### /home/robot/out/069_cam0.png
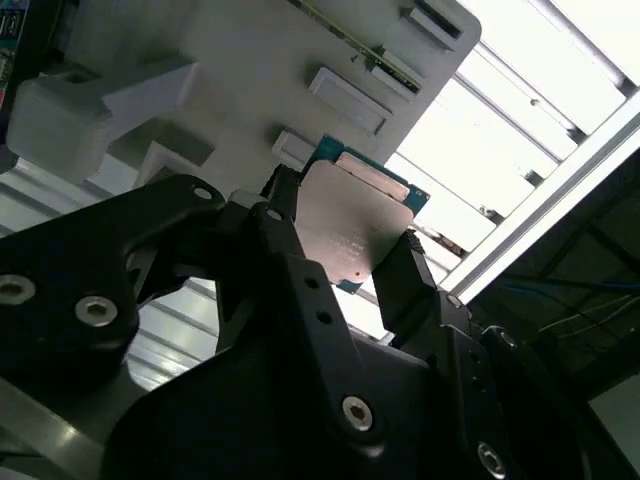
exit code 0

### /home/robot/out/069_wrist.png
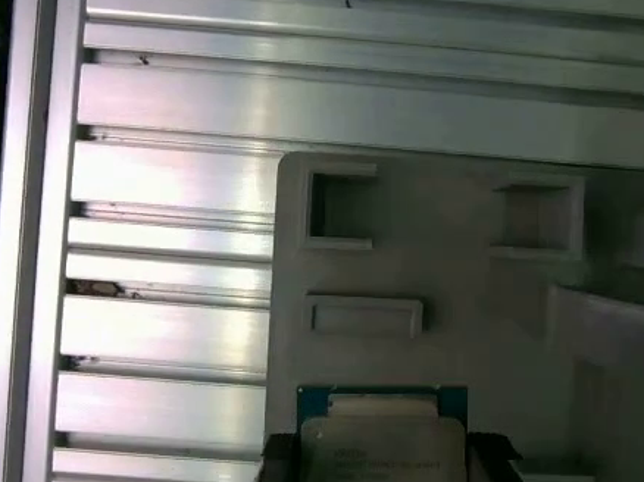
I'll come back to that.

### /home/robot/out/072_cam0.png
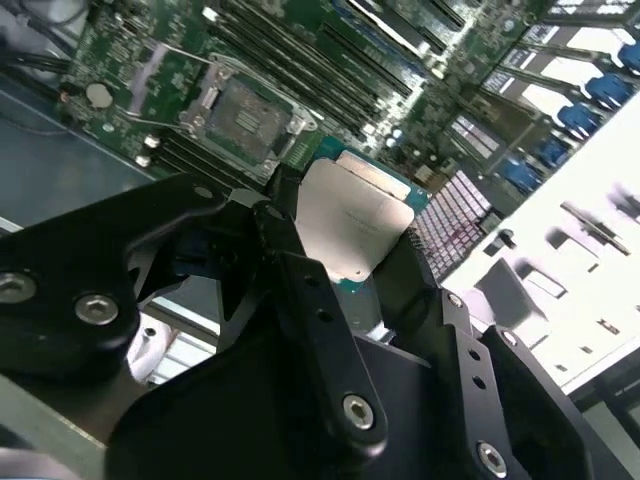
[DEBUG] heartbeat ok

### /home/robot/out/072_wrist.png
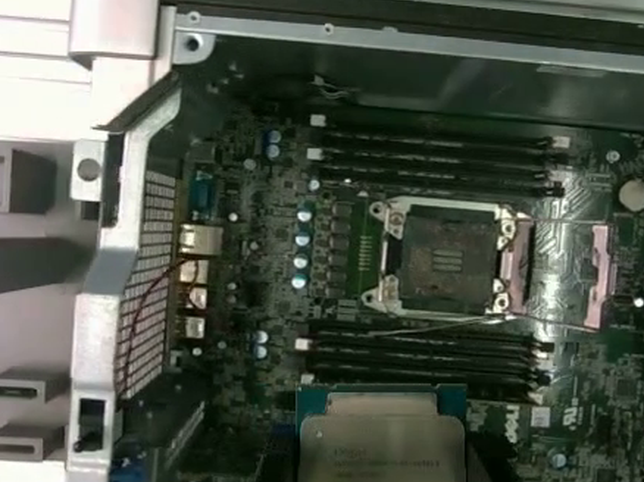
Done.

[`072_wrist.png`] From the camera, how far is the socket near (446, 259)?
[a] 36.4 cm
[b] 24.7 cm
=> a
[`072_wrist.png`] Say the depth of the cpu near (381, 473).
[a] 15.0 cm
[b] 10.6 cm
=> a
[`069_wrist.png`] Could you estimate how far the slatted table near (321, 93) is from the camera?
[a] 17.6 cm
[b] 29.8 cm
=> b
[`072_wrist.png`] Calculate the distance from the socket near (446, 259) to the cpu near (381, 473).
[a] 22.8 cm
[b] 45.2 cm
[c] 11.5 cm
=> a
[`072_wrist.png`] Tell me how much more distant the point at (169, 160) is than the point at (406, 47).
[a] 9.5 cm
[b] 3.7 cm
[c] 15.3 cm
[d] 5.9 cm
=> a
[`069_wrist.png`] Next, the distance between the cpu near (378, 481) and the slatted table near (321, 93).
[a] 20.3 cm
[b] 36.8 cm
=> a
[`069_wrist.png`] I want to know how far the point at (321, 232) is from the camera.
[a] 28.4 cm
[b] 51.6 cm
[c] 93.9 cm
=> a
